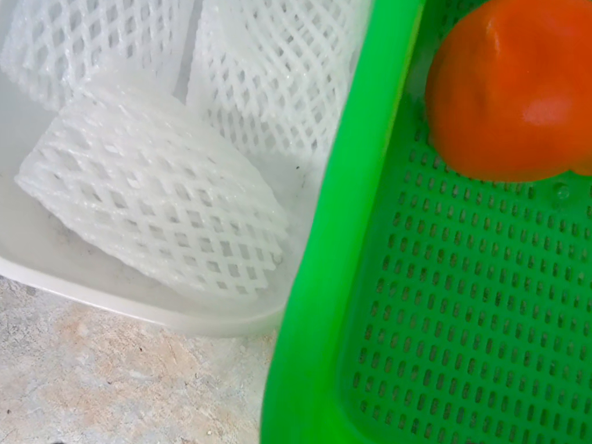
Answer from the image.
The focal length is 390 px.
Operator: Tell me the distance between the spot at (107,48) and the spot at (357,77). In m, please. No need to be exact.
Robot: about 0.12 meters
Operator: Can you estimate how far the spot at (492,246) is from the spot at (322,377), in m? No need to be exact.
Robot: about 0.15 meters
Operator: Would the spot at (322,377) be more than 0.09 meters from the camera in this shot? (Y/N)
Robot: Y
Operator: The spot at (492,246): how much farther than the spot at (101,46), in m? No need to be exact.
Robot: about 0.05 meters
Operator: Looking at this photo, what's the depth of the spot at (110,0), in m? No need to be exact.
Robot: about 0.17 meters
Operator: The spot at (357,77) and the spot at (107,48): which one is nearer to the camera?
Robot: the spot at (357,77)
Operator: How far does the camera sit from the spot at (272,441), in m? No need to be exact.
Robot: about 0.11 meters
Operator: Give an estimate of the distance between the spot at (110,0) and the spot at (101,46). In m, please. No need to be exact.
Robot: about 0.02 meters
